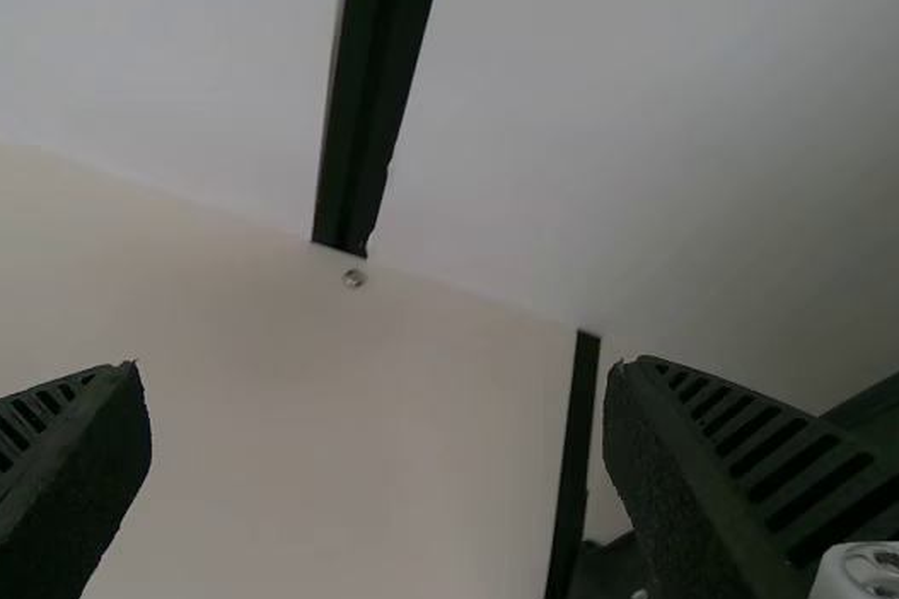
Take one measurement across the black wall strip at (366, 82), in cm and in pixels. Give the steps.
Real size ≈ 3.9 cm
Edges: (334, 74), (408, 92)
Size in the image = √((408 − 334)² + (92 − 74)²) = 76 px
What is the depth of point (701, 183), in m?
0.346
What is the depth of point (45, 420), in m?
0.093
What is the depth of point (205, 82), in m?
0.369
